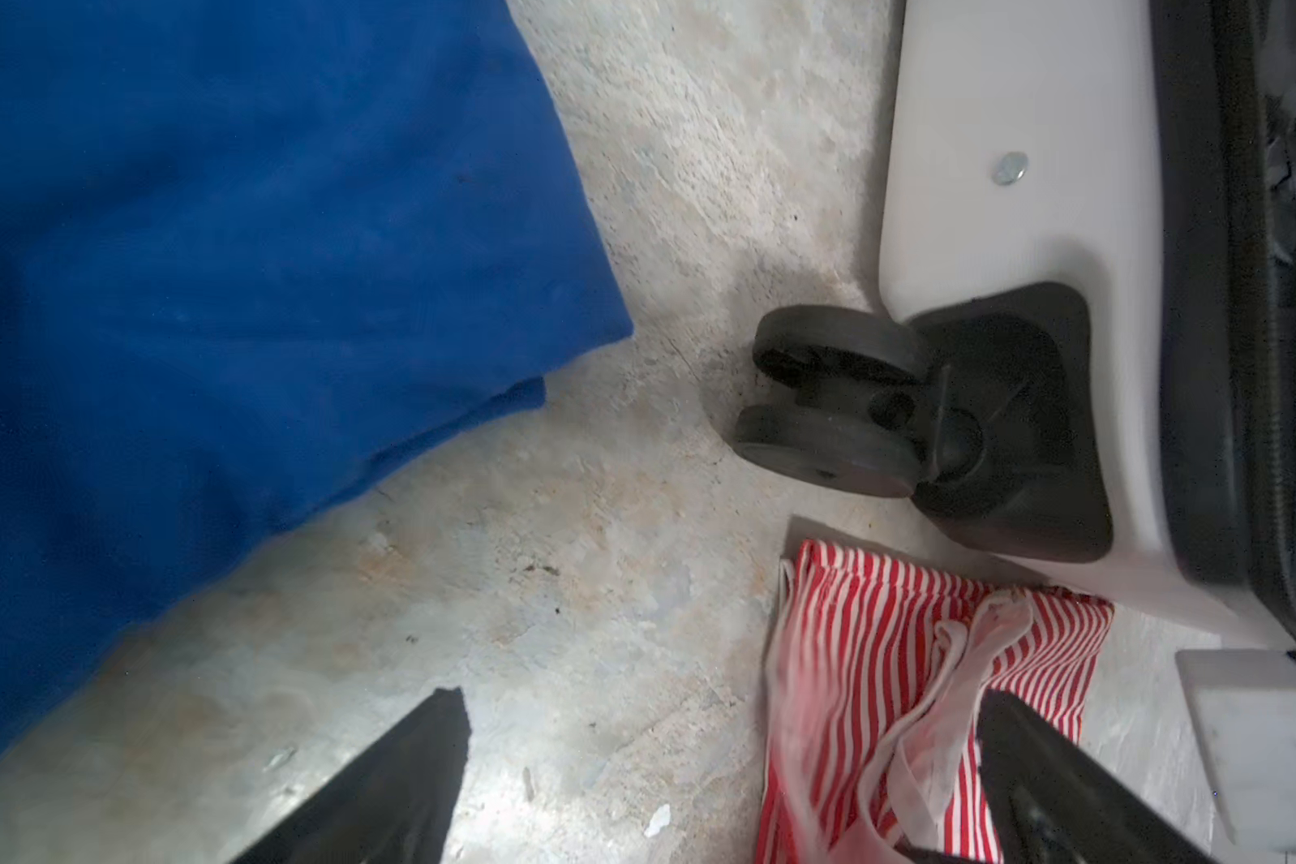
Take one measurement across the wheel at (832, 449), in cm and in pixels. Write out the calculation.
Real span ≈ 5.4 cm
Opposite edges: (735, 427), (921, 470)
Span in pixels = √((921 - 735)² + (470 - 427)²) = 191 px
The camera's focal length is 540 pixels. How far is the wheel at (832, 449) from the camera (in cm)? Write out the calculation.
Depth = focal length · real span / span in pixels = 540 · 5.4 / 191 = 15.3 cm
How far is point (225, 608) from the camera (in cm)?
10.6
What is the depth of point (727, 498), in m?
0.181
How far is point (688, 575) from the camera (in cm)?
17.0
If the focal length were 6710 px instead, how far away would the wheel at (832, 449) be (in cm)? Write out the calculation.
Depth = focal length · real span / span in pixels = 6710 · 5.4 / 191 = 189.7 cm
